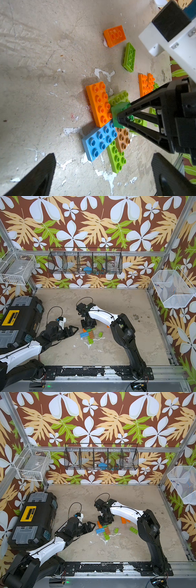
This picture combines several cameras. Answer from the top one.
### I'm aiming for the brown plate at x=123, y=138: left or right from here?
right

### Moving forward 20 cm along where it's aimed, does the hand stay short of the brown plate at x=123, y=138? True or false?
False.

